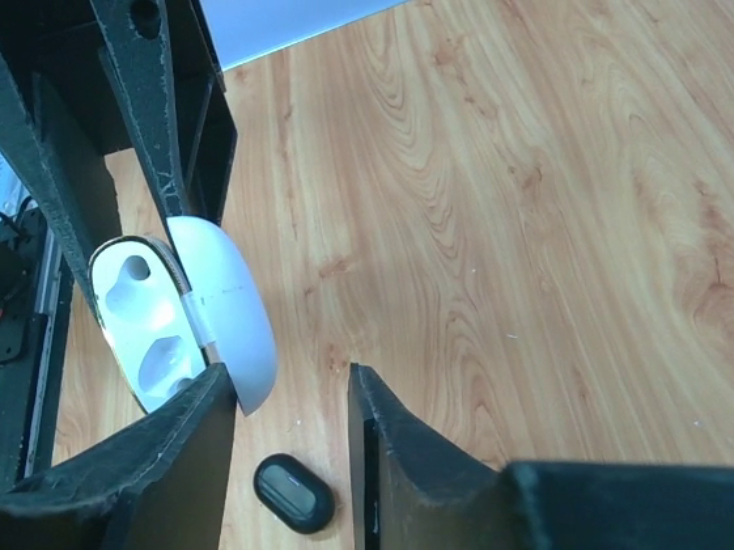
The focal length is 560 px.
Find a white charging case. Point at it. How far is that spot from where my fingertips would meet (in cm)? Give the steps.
Where the fingertips would meet: pixel (285, 379), depth ≈ 14.9 cm
White charging case: pixel (181, 320), depth ≈ 14.0 cm
Forward = object depth - fingertip depth = 14.0 - 14.9 = -0.9 cm
Right of the fingertips ≈ -2.6 cm
Down from the fingertips ≈ -1.6 cm
Straight-line distance = √(forward² + right² + down²) = √((-0.9)² + (-2.6)² + (-1.6)²) = 3.2 cm
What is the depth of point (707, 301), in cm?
38.2
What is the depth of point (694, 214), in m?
0.41
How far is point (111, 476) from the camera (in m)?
0.08
